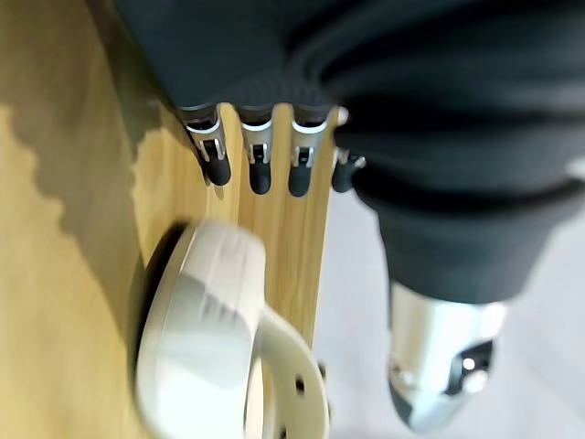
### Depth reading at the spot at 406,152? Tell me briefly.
Roughly 0.046 m from the viewpoint.

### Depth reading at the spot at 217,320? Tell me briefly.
Roughly 0.103 m from the viewpoint.

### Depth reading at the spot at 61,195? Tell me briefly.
Roughly 0.072 m from the viewpoint.

